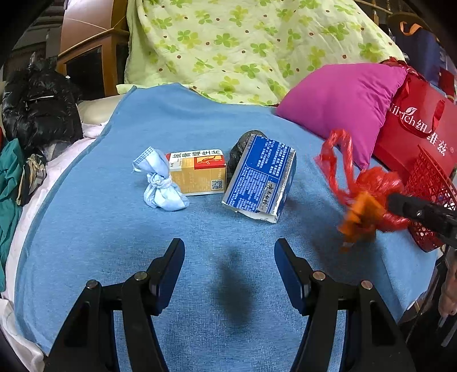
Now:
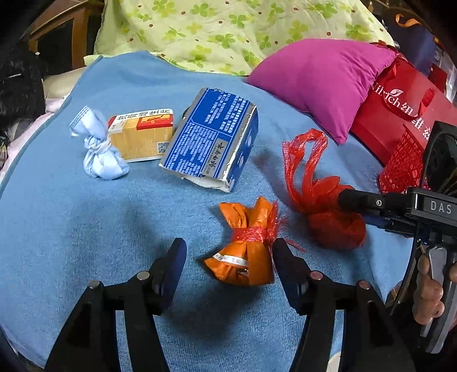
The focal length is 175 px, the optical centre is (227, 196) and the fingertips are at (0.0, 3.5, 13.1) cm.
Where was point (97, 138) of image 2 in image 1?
[161, 175]
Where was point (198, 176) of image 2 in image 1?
[254, 212]
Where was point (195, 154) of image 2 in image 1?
[252, 194]
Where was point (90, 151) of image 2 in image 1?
[152, 185]
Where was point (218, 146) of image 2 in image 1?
[268, 187]
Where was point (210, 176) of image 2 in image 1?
[264, 211]
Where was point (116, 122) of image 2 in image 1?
[173, 160]
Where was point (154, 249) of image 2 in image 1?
[218, 269]
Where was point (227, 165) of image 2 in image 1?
[276, 202]
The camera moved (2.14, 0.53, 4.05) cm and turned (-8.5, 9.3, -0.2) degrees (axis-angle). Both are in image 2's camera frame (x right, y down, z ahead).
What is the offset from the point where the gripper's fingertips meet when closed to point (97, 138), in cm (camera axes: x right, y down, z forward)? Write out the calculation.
Same point in image 1: (161, 175)
Lens distortion: too large to triangulate
Depth ≈ 12.7 cm
Right of the camera ≈ -12.5 cm
Down from the camera ≈ -5.5 cm
Offset = (right, down, depth) - fingertips = (-12.5, -5.5, 12.7) - (0.0, 3.5, 13.1) = (-12.5, -9.0, -0.4) cm
Between the fingers? no
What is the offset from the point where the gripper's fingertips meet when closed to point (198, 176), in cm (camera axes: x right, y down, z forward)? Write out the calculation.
Same point in image 1: (254, 212)
Lens distortion: small
Corrected for the turn = (254, 212) rotated by (8.5, -9.3, 0.2) degrees = (225, 186)
Shift in x = 225 - 198 = 27 px
Pixels from centre = 225 - 227 = -2 px
Depth = (focal length × move right - pixels from centre × move ahead) / shift = (175 × 2.14 - (-2) × 4.05) / 27 = (374.5 - (-8.1)) / 27 = 382.6 / 27 = 14.2 cm
Right of the camera = (x - centre x) × depth / focal length = (198 - 227) × 14.2 / 175 = -2.4 cm
Down from the camera = (y - centre y) × depth / focal length = (176 - 196) × 14.2 / 175 = -1.6 cm
Offset = (right, down, depth) - fingertips = (-2.4, -1.6, 14.2) - (0.0, 3.5, 13.1) = (-2.4, -5.1, 1.1) cm
Between the fingers? no
